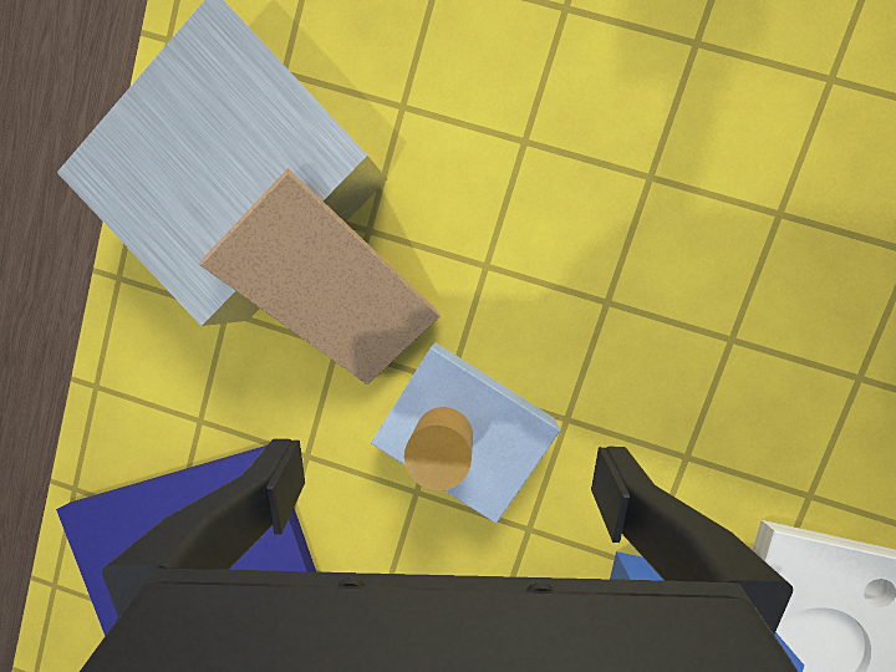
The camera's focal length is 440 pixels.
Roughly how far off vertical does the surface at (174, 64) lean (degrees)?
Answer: roughly 90 deg
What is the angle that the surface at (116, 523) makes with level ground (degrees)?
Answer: roughly 0 deg
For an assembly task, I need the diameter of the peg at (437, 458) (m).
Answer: roughly 0.02 m
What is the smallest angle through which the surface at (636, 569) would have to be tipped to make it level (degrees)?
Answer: roughly 90 deg
